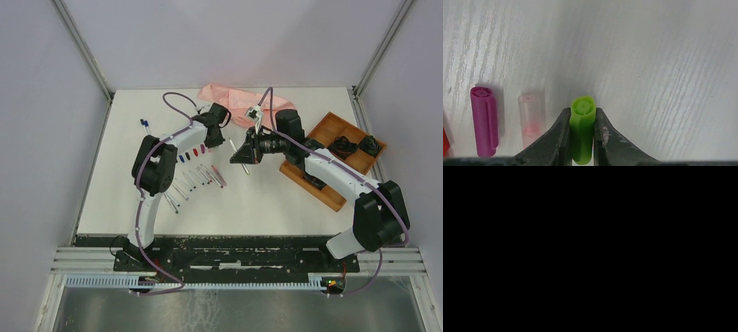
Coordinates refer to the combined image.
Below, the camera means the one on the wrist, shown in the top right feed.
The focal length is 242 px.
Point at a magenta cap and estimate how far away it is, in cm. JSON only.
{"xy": [485, 120], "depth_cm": 13.3}
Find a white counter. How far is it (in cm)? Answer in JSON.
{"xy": [644, 27], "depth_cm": 13.9}
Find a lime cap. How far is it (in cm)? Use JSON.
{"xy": [583, 133], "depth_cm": 12.4}
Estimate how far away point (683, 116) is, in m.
0.16
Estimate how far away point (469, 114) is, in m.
0.14
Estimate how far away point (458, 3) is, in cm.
12.0
